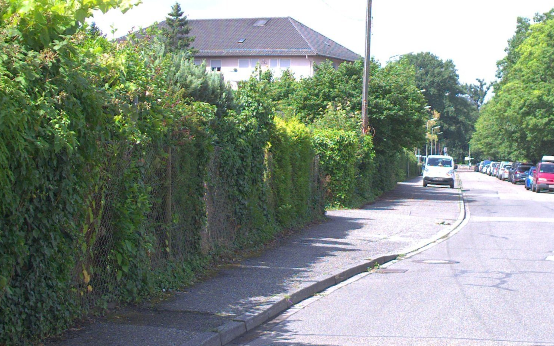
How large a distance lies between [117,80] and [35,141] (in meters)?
2.48

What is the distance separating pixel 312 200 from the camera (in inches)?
1060

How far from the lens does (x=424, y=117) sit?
47.9 m

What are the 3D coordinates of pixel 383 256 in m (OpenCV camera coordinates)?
(1.70, 1.32, 20.29)

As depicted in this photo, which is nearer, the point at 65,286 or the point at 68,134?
the point at 68,134

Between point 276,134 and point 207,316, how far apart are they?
9036 mm

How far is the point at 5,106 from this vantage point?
7.52 m

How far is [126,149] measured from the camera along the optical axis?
11.8 meters

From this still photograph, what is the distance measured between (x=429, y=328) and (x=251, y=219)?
690 centimetres

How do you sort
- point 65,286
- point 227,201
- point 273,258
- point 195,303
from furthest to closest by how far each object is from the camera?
1. point 273,258
2. point 227,201
3. point 195,303
4. point 65,286

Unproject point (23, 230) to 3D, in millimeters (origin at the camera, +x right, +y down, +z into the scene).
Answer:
(-1736, 389, 8718)

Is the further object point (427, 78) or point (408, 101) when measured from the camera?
point (427, 78)

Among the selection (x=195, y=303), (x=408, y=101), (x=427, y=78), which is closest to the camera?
(x=195, y=303)

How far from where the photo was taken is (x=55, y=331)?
9.52 meters

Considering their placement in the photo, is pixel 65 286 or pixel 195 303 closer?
pixel 65 286

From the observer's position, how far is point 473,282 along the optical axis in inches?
679

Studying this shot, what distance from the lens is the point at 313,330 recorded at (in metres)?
12.1

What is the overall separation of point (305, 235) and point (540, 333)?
12.7 m

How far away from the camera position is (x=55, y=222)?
9401 millimetres

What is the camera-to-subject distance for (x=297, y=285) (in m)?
15.0

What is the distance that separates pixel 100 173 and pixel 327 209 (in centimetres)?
1980

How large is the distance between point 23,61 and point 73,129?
0.60m

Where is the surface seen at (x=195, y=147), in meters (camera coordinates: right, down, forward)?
(-0.92, -0.28, 14.30)
